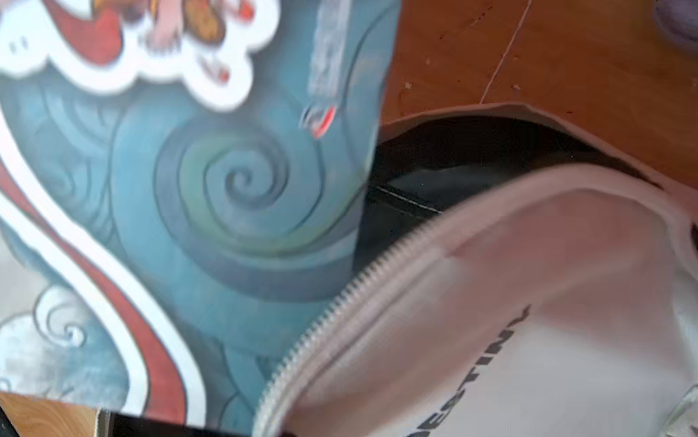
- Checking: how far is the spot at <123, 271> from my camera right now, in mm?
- The spot at <123, 271> has a depth from the camera of 88 mm.
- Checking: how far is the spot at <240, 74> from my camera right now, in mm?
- The spot at <240, 74> has a depth from the camera of 77 mm.
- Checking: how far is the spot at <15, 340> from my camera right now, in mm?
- The spot at <15, 340> has a depth from the camera of 89 mm.
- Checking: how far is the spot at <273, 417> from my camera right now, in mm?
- The spot at <273, 417> has a depth from the camera of 82 mm.
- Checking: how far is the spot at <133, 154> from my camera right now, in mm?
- The spot at <133, 154> has a depth from the camera of 79 mm.
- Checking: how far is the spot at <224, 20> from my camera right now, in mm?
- The spot at <224, 20> has a depth from the camera of 73 mm.
